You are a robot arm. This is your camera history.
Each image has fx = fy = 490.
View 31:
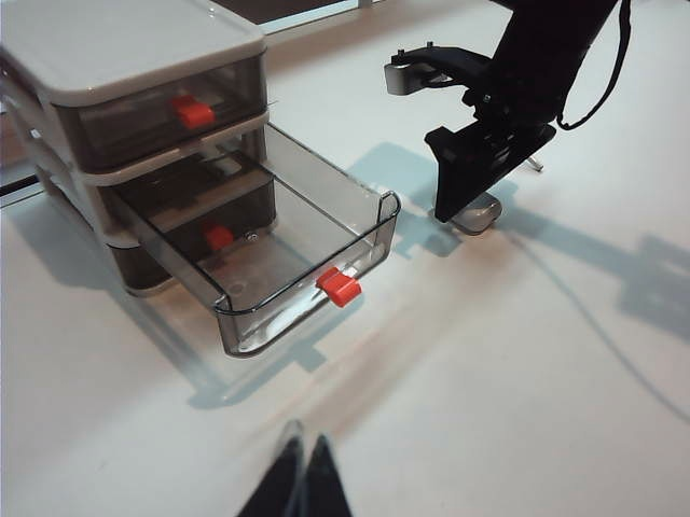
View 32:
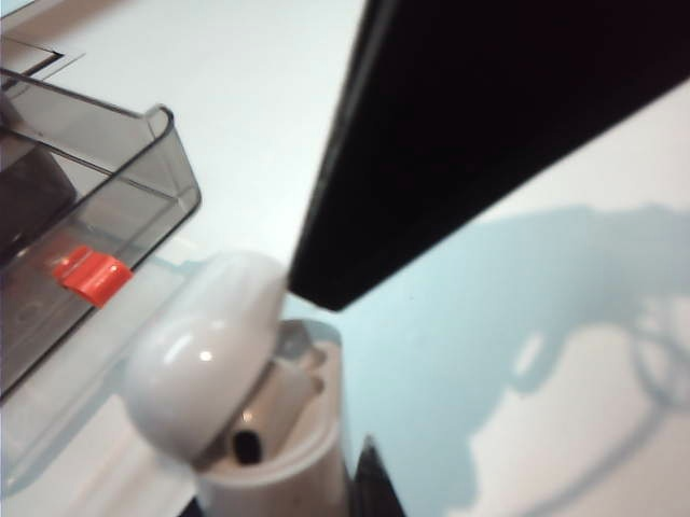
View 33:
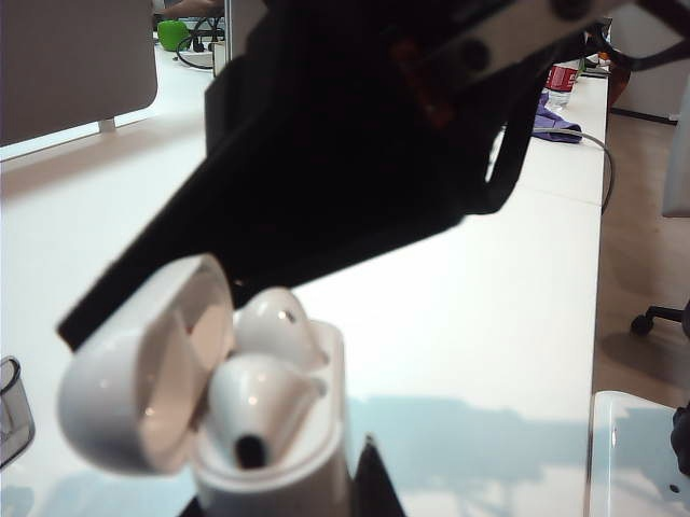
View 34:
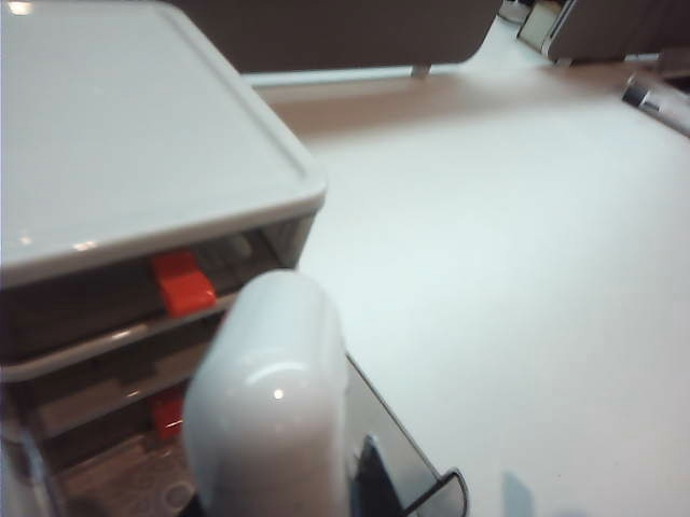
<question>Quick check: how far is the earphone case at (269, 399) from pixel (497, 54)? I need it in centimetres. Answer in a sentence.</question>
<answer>A string stretched from the earphone case at (269, 399) to pixel (497, 54) would measure 93.7 cm.</answer>
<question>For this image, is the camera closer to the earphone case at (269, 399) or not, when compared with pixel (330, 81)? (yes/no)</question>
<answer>yes</answer>
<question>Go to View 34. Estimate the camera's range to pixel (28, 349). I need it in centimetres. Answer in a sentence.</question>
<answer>Pixel (28, 349) lies at roughly 16.2 cm from the camera.</answer>
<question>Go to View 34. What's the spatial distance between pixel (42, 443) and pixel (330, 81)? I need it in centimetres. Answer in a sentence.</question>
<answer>As the crow flies, pixel (42, 443) to pixel (330, 81) is 51.6 cm.</answer>
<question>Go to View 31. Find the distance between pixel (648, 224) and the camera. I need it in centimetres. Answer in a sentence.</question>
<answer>The range from the camera to pixel (648, 224) is 44.4 cm.</answer>
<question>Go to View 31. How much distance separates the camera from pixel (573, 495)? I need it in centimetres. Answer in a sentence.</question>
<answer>The depth of pixel (573, 495) is 27.2 cm.</answer>
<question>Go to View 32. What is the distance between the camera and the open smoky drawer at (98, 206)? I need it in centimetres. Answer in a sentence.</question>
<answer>From where the picture was taken, the open smoky drawer at (98, 206) is about 16.6 cm away.</answer>
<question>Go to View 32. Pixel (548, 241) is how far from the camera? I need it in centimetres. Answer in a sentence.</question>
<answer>Pixel (548, 241) lies at roughly 25.2 cm from the camera.</answer>
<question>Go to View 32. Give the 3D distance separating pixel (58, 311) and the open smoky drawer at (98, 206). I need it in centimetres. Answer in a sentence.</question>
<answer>The estimated distance from the open smoky drawer at (98, 206) to pixel (58, 311) is 3.9 cm.</answer>
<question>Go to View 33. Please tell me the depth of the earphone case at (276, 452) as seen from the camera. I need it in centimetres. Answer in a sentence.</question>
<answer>By my estimate, the earphone case at (276, 452) is 6.1 cm from the camera.</answer>
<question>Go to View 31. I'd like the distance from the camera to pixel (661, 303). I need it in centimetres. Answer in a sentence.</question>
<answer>The picture puts pixel (661, 303) at a depth of 37.8 cm.</answer>
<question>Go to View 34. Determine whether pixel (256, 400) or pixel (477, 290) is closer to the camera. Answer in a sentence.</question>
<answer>Comparing pixel (256, 400) with pixel (477, 290), the nearer to the camera is pixel (256, 400).</answer>
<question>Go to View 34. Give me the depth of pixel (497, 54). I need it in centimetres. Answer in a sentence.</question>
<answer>Pixel (497, 54) appears at a camera distance of 87.6 cm.</answer>
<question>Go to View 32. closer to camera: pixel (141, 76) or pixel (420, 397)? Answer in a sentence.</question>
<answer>Between pixel (420, 397) and pixel (141, 76), the nearer to the camera turns out to be pixel (420, 397).</answer>
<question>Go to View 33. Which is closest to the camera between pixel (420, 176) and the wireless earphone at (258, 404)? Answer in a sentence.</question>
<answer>The nearer to the camera, of pixel (420, 176) and the wireless earphone at (258, 404), is the wireless earphone at (258, 404).</answer>
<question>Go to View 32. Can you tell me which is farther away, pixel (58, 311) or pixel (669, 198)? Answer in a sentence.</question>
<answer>Looking at pixel (58, 311) and pixel (669, 198), the one further back is pixel (669, 198).</answer>
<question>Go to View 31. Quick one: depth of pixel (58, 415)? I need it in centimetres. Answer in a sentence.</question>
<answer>Pixel (58, 415) sits 28.7 cm from the camera.</answer>
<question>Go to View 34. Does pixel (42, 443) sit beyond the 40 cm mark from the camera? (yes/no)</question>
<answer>no</answer>
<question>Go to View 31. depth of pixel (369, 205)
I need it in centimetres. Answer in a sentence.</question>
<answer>Measured from the camera, pixel (369, 205) is 30.8 cm away.</answer>
